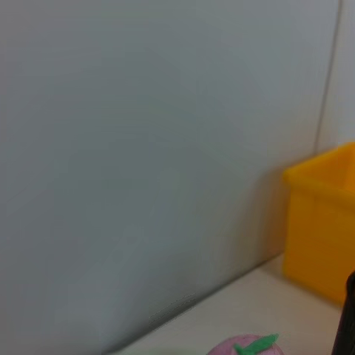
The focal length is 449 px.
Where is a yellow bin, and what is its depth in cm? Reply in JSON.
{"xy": [337, 218], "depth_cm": 39.3}
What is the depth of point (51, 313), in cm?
32.4
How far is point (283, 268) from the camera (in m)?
0.465
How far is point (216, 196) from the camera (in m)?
0.398
